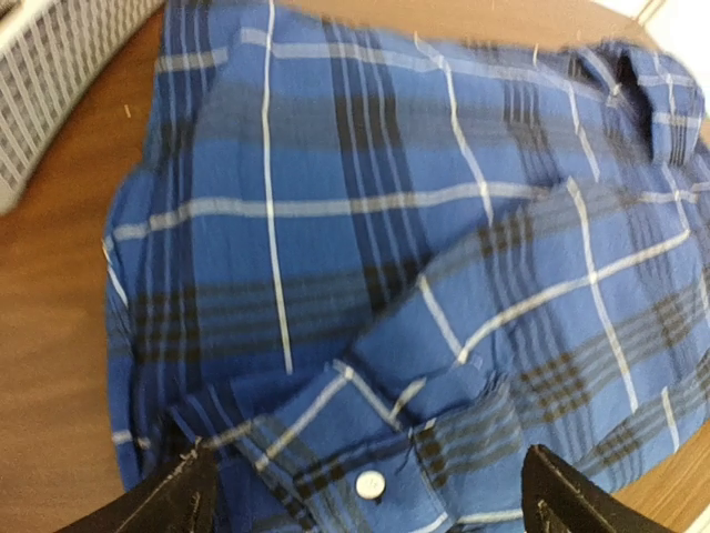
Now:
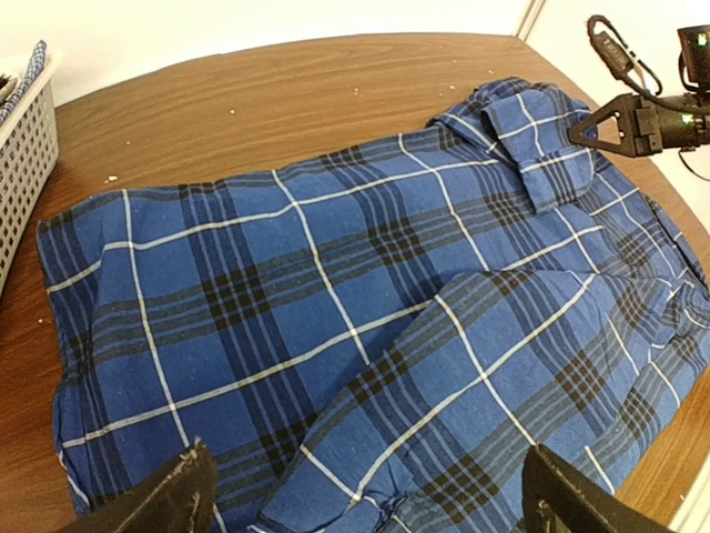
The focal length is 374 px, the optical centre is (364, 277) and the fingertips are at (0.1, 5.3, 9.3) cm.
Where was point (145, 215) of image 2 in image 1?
[287, 30]
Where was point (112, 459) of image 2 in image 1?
[179, 248]
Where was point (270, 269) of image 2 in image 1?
[408, 112]
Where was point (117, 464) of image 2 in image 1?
[183, 251]
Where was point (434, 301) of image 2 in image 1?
[560, 187]
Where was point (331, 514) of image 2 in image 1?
[433, 365]
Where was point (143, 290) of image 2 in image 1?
[271, 89]
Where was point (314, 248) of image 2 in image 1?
[454, 107]
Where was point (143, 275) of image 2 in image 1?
[274, 77]
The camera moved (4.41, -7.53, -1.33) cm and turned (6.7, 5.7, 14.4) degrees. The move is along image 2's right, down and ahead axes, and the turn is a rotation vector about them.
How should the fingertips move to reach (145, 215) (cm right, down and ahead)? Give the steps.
In image 1: (287, 30)
Lens distortion: too large to triangulate
Estimated depth ≈ 22.5 cm
Right of the camera ≈ -15.0 cm
Down from the camera ≈ -4.2 cm
Offset = (right, down, depth) - fingertips = (-15.0, -4.2, 22.5) - (0.1, 5.3, 9.3) = (-15.1, -9.5, 13.2) cm
Between the fingers? no
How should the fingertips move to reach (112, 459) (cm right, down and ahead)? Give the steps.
In image 1: (179, 248)
Lens distortion: too large to triangulate
Estimated depth ≈ 16.5 cm
Right of the camera ≈ -14.6 cm
Down from the camera ≈ 10.5 cm
Offset = (right, down, depth) - fingertips = (-14.6, 10.5, 16.5) - (0.1, 5.3, 9.3) = (-14.7, 5.2, 7.2) cm
Between the fingers? no
